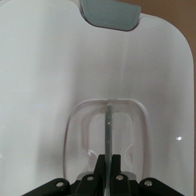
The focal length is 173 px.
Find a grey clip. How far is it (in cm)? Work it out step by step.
Pixel: (109, 12)
Edge pixels: (79, 7), (138, 21)
Size in the image = sqrt((138 - 79)**2 + (21 - 7)**2) = 61 px
Actual size ~ 6.8 cm
Depth = focal length * actual size / size in the image = 173 * 6.8 / 61 = 19.3 cm
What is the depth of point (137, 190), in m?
0.110
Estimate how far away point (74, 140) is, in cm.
19.0
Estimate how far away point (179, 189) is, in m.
0.206
